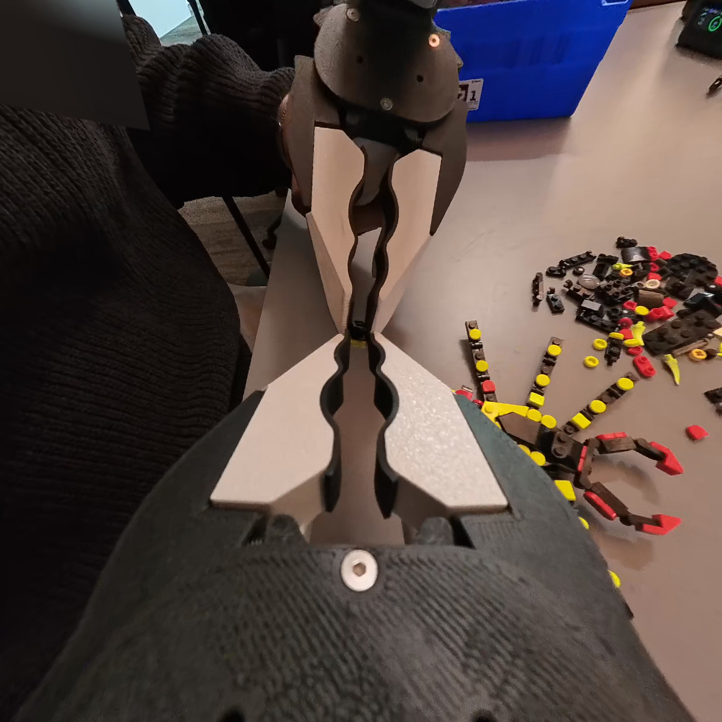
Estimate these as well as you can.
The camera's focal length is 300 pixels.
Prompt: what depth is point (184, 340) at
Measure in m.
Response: 0.23 m

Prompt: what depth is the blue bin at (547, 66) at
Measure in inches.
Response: 13 in

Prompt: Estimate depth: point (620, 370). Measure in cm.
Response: 21 cm

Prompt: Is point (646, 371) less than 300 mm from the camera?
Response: Yes

